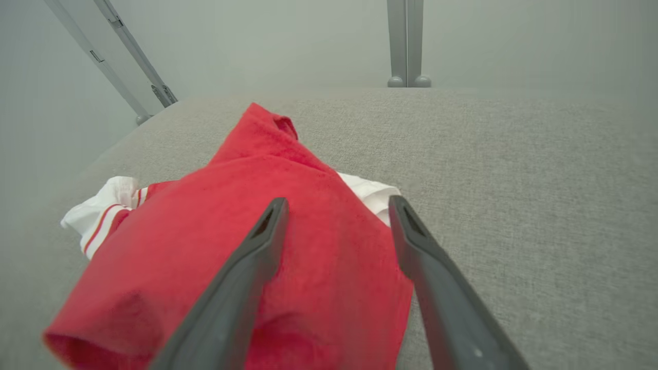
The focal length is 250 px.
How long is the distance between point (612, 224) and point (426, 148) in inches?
5.43

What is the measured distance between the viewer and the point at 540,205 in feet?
0.574

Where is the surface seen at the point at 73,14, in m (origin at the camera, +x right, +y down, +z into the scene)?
(-0.718, -0.478, 0.660)

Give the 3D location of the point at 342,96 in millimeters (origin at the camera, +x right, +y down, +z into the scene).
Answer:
(20, -125, 361)

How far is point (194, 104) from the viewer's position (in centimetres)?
47.3

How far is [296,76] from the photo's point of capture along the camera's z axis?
2.495 feet

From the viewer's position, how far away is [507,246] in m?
0.161

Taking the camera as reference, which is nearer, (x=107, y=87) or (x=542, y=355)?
(x=542, y=355)

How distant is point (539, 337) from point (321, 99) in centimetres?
33.3

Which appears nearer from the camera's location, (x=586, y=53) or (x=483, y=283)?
(x=483, y=283)

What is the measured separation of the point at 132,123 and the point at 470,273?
3.382 feet

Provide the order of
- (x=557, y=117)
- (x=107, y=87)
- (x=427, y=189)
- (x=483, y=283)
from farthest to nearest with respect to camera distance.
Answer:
(x=107, y=87) → (x=557, y=117) → (x=427, y=189) → (x=483, y=283)

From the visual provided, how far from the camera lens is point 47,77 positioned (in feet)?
2.033

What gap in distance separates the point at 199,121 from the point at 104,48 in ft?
2.269

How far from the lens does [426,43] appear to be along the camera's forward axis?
555mm

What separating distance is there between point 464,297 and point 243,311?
0.187 ft

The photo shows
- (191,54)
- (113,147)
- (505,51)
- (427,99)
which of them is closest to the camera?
(427,99)

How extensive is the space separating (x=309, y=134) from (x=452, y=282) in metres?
0.253

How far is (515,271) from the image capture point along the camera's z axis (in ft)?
0.494

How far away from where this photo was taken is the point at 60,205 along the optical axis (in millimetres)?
345

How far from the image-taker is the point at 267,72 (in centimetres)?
79.7

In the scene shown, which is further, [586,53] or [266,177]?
[586,53]

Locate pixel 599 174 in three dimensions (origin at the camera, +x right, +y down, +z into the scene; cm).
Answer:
(20.4, -0.7, 18.2)
